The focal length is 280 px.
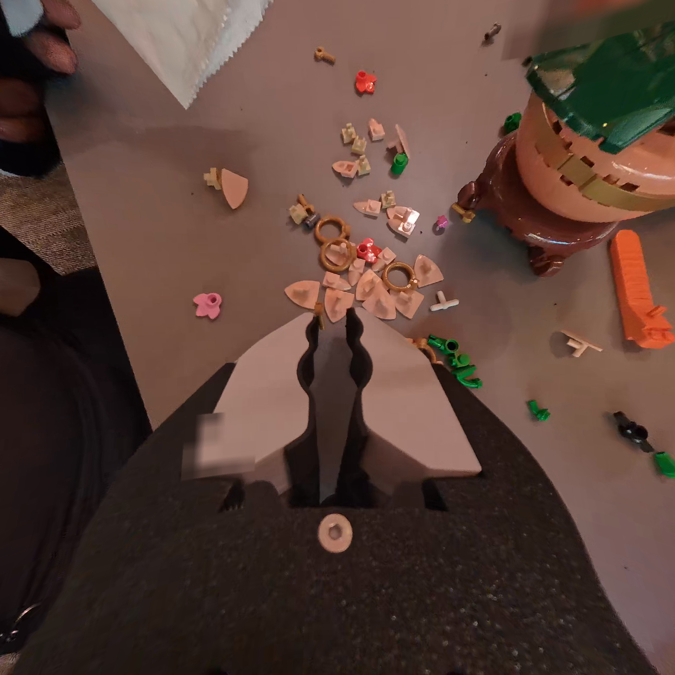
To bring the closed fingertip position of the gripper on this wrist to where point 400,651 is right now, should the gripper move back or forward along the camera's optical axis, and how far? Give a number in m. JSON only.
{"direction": "back", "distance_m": 0.105}

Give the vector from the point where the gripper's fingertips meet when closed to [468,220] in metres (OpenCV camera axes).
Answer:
(0.081, -0.060, 0.029)

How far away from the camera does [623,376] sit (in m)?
0.160

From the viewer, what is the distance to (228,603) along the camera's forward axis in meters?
0.042

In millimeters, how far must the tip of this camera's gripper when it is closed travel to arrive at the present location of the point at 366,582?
111

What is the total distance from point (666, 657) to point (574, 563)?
0.179m

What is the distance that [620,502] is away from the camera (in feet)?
0.479

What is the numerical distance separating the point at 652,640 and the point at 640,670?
0.173 metres

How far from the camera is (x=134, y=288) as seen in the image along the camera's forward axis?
0.502 feet

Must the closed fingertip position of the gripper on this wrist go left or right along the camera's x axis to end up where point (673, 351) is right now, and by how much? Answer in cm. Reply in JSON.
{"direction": "right", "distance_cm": 19.7}

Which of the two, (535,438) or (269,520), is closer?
(269,520)

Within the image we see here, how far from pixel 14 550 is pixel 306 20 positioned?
40.0 cm

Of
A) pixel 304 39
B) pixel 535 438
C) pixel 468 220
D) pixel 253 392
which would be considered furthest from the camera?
pixel 304 39

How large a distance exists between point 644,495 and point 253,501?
20.5 centimetres

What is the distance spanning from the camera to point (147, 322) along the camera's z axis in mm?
150

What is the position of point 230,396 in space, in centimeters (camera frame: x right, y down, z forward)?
(-3.1, 1.7, 8.1)

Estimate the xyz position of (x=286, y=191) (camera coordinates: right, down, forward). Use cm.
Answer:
(-3.1, -8.8, 17.1)

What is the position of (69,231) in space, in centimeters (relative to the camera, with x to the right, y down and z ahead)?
(-83.9, -33.0, 88.5)

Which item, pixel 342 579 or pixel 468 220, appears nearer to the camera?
pixel 342 579

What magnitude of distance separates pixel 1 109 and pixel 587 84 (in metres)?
0.274

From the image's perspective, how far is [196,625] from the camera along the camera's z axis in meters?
0.040

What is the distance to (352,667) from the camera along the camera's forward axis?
1.44 inches

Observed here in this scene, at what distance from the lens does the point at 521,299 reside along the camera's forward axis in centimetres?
16.6

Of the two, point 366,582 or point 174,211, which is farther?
point 174,211

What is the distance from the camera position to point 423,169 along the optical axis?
0.179 m

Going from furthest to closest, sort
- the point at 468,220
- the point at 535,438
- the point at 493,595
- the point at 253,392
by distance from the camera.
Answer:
the point at 468,220, the point at 535,438, the point at 253,392, the point at 493,595

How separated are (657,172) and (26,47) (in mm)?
297
